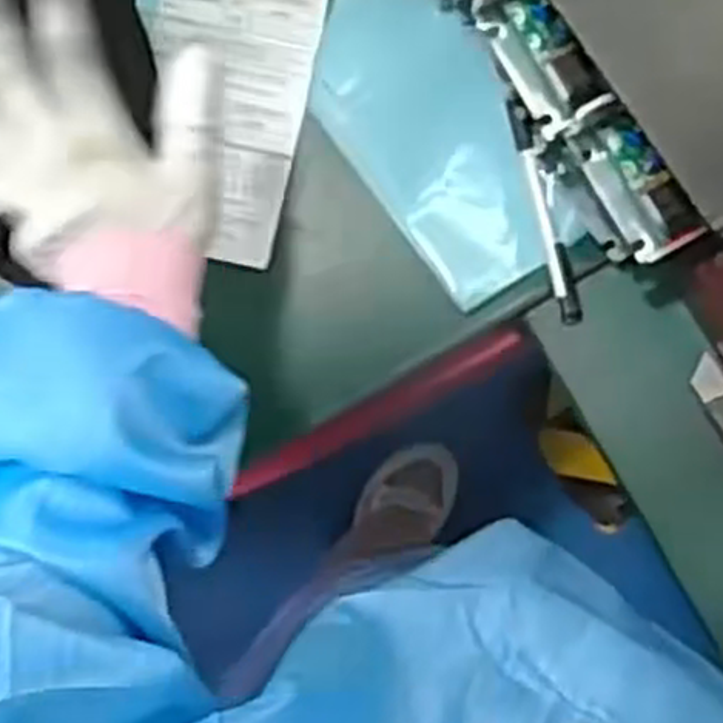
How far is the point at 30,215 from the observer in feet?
1.558

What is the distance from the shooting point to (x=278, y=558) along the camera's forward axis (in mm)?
1267

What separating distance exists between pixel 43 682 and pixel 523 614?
15.6cm

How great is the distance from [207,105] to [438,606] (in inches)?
8.86

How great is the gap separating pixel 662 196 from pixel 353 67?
7.37 inches

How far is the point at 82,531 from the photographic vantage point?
1.324ft

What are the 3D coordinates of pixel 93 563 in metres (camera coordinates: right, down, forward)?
(-0.089, 0.067, 0.400)

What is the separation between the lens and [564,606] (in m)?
0.413

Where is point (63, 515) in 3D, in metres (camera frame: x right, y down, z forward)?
(-0.099, 0.051, 0.402)

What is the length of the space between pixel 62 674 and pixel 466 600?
0.132 meters

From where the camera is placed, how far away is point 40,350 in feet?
1.323

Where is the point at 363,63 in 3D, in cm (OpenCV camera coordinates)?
(0.1, -15.7, 58.6)

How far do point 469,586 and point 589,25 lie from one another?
0.234 meters

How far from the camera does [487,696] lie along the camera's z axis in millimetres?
356

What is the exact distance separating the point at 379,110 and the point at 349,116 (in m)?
0.017

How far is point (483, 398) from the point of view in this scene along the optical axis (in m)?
1.248

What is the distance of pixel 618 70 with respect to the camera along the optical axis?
459 mm

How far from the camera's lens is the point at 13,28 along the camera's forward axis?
0.457m
